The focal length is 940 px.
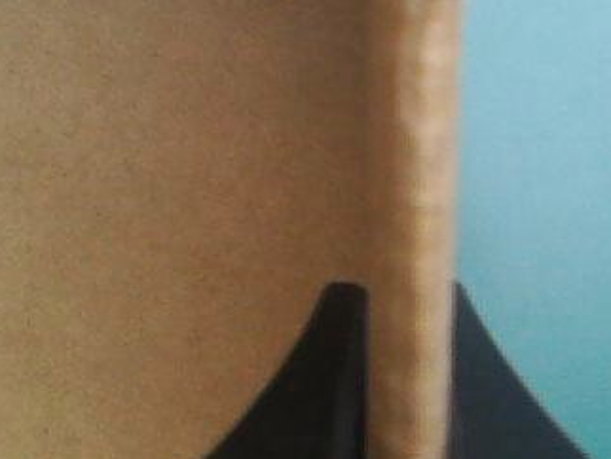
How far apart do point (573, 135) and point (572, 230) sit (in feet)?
0.086

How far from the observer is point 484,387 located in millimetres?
94

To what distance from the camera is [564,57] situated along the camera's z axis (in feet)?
0.826

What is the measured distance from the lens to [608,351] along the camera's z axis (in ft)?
0.854

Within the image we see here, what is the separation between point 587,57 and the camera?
0.827 feet

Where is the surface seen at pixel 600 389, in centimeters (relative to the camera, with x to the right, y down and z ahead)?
(8.1, 4.4, 26.1)

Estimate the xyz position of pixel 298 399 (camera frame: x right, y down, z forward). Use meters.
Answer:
(0.000, 0.016, 0.093)

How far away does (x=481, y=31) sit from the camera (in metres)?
0.251

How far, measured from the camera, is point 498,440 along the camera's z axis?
8.5 centimetres

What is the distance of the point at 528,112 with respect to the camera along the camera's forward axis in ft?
0.830

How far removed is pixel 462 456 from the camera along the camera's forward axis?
8.1 centimetres

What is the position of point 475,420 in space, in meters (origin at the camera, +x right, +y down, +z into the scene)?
(0.016, 0.017, 0.088)

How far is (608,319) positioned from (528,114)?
0.061 metres

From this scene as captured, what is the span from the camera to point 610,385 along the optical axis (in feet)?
0.857
